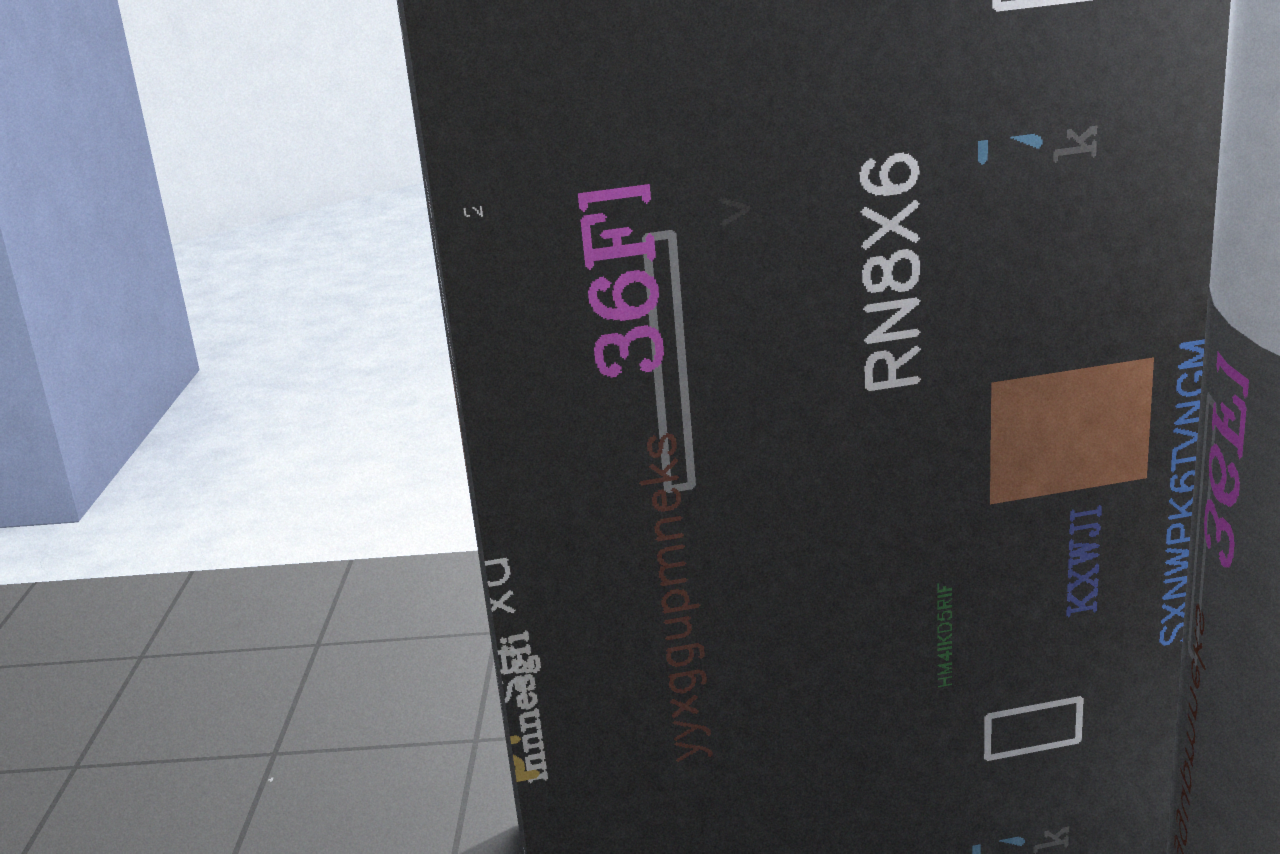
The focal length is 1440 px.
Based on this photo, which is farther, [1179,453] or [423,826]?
[423,826]

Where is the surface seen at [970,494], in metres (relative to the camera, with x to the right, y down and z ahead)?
(0.061, 0.013, 0.268)

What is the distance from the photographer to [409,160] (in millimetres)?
3731

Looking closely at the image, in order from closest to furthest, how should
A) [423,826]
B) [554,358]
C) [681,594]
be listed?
[554,358], [681,594], [423,826]

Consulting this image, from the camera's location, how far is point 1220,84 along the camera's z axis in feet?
0.808

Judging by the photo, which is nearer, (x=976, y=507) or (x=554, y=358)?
(x=554, y=358)

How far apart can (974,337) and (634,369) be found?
0.061 meters

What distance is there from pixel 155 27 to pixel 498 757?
3.219 m

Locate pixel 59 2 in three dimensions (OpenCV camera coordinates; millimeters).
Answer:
(-841, -615, 2093)

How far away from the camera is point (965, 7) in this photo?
0.233 meters

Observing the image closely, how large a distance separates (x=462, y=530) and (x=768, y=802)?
1.645 meters

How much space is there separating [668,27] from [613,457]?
2.88 inches

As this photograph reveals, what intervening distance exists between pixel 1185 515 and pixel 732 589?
0.296 ft

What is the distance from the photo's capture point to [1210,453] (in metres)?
0.191

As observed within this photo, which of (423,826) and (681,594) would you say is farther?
(423,826)

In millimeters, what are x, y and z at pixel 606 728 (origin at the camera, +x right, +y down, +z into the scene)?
(-6, 57, 272)

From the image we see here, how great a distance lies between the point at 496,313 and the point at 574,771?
0.093m

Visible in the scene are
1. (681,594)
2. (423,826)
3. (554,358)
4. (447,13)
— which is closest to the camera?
(447,13)

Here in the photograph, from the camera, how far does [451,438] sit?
2.196 meters

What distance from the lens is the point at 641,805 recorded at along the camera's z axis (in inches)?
11.05

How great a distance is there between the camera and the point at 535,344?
0.790ft

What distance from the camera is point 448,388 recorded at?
2.390 metres

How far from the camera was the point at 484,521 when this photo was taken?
25.1 cm
